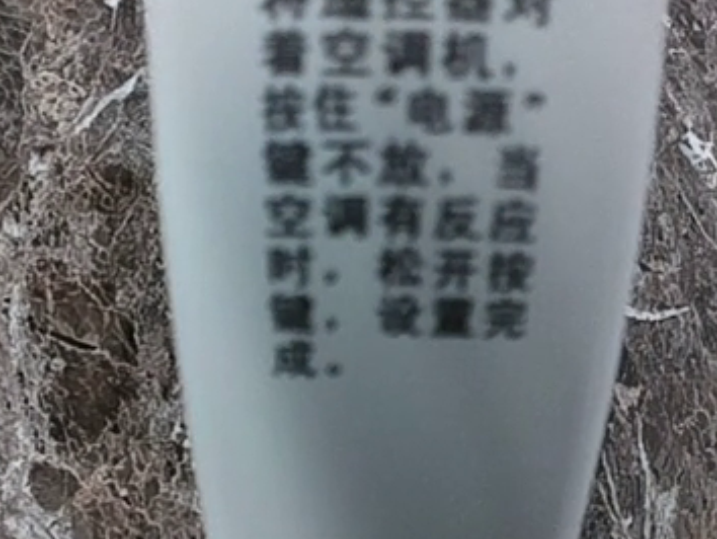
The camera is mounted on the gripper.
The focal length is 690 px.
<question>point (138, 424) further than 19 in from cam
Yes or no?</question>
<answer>No</answer>
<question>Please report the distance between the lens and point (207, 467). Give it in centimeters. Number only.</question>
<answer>4.4</answer>
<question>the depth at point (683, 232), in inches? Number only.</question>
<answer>12.6</answer>
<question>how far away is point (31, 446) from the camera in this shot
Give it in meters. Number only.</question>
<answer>0.207</answer>
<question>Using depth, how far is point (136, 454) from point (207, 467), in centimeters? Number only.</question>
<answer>19.0</answer>
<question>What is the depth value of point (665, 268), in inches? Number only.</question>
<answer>12.2</answer>
